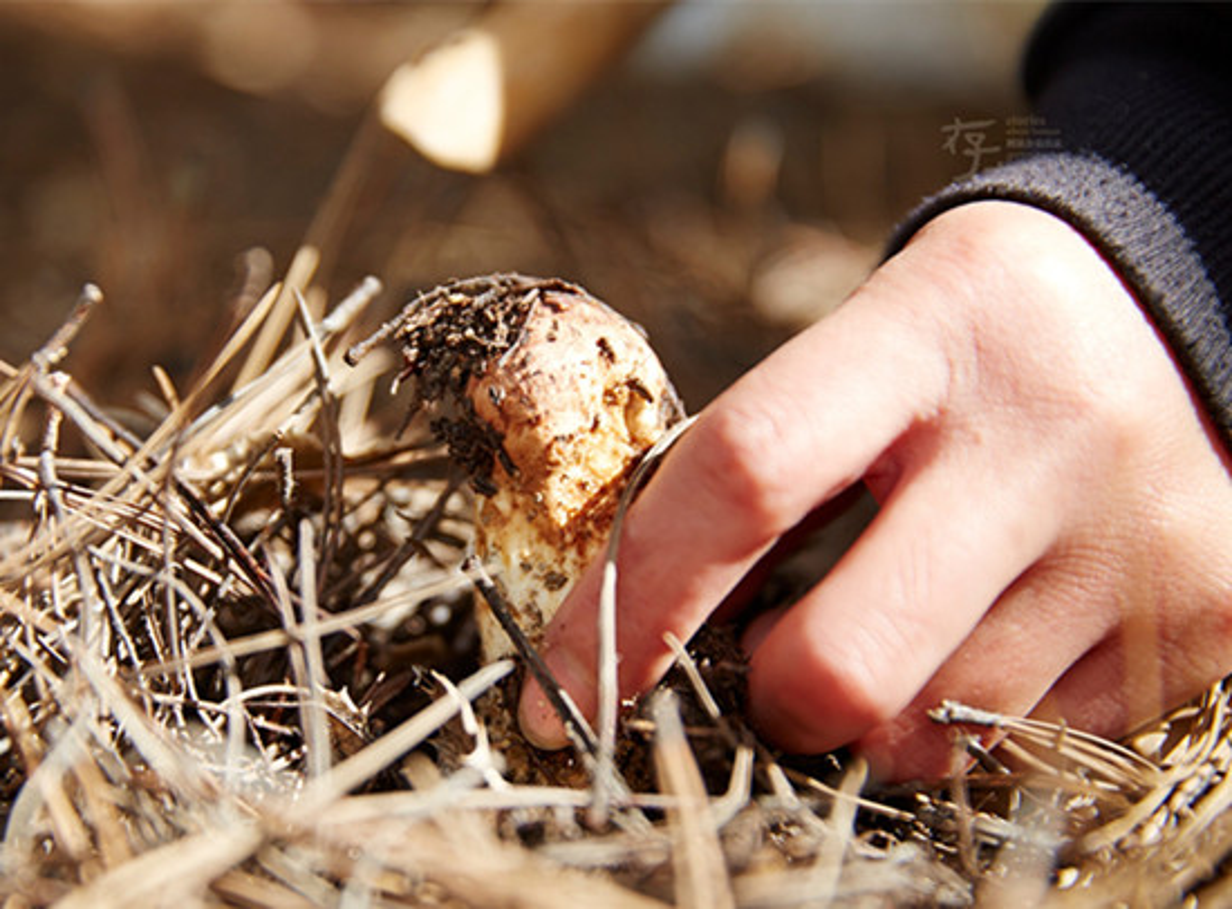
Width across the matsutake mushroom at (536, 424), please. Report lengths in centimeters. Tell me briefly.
The span of the matsutake mushroom at (536, 424) from edge to edge is 3.5 cm.
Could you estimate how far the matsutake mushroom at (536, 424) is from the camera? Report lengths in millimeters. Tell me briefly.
The matsutake mushroom at (536, 424) appears at a camera distance of 200 mm.
